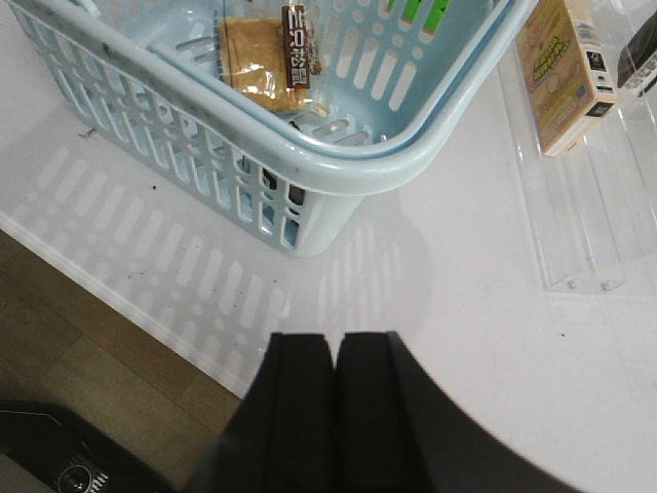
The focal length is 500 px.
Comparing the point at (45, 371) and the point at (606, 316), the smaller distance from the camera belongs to the point at (606, 316).
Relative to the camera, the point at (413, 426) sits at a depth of 7.7 cm.
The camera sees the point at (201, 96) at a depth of 23.5 cm.
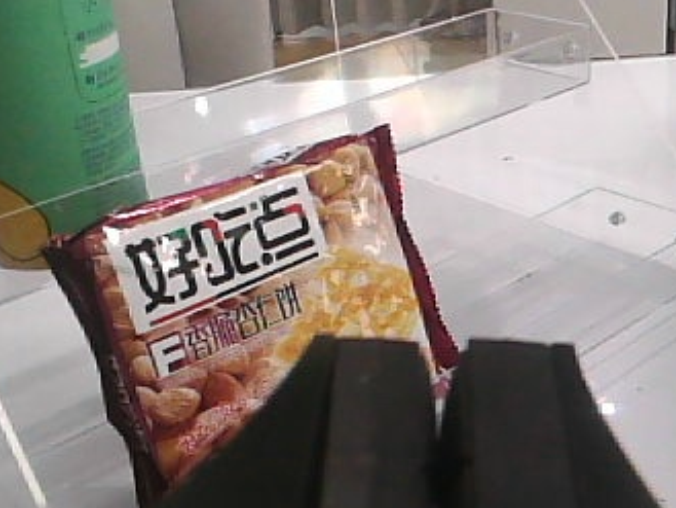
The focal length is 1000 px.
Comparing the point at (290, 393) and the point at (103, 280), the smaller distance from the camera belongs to the point at (290, 393).
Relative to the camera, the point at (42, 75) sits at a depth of 35.6 cm.
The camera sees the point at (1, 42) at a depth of 34.9 cm.
